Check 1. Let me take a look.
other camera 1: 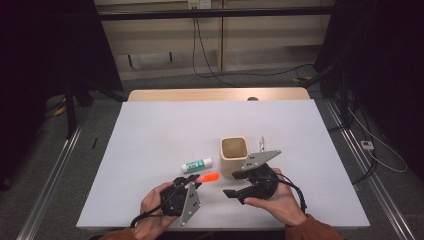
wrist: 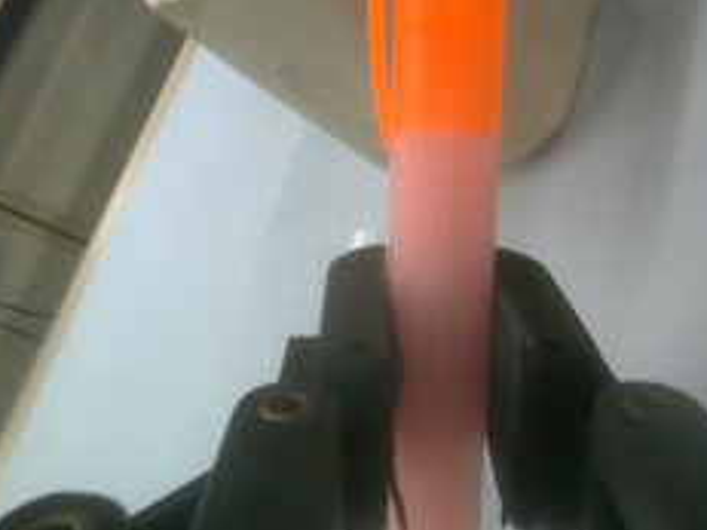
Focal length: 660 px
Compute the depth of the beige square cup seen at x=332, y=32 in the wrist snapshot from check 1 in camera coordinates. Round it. 16 centimetres
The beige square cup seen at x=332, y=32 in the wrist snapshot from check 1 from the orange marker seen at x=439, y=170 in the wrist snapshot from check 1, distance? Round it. 9 centimetres
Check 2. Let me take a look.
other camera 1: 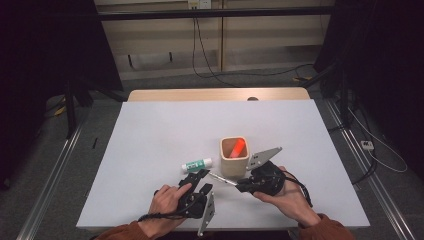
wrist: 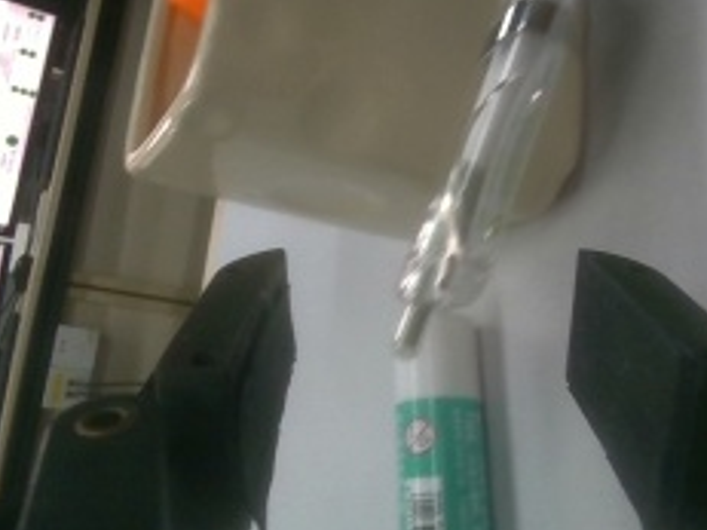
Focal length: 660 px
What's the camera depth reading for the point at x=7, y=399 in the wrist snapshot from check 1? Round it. 139 centimetres
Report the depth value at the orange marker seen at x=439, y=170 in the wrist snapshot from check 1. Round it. 8 centimetres
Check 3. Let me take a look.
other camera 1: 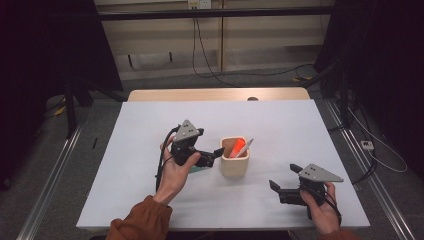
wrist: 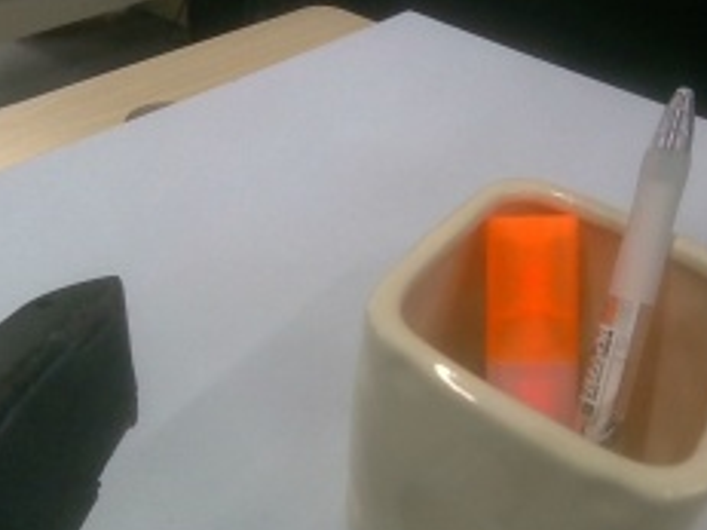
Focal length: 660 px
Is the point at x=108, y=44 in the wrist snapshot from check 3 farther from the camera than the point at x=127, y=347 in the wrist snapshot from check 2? yes
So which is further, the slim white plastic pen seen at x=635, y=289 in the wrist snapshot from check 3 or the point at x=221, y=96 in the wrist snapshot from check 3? the point at x=221, y=96 in the wrist snapshot from check 3
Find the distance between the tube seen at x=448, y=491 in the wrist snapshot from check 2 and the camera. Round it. 18 centimetres
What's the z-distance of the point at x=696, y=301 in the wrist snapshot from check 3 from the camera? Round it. 17 centimetres
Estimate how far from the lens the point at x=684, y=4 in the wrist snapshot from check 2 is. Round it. 16 centimetres
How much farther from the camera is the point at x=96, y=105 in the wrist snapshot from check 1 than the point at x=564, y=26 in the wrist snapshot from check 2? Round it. 143 centimetres
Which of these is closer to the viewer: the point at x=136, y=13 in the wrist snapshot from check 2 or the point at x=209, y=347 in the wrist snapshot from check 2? the point at x=209, y=347 in the wrist snapshot from check 2
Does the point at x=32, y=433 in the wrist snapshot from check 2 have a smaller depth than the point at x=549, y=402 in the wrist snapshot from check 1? no
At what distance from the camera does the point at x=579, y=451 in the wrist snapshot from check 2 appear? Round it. 17 centimetres
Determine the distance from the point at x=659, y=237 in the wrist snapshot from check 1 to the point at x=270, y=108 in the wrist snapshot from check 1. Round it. 24 centimetres
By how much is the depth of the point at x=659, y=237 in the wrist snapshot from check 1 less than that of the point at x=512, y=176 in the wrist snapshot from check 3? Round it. 22 centimetres
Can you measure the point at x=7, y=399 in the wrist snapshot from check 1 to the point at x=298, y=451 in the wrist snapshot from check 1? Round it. 153 centimetres
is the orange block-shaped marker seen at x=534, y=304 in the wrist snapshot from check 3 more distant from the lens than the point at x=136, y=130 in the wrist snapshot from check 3 no
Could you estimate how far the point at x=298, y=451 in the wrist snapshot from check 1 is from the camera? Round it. 6 centimetres
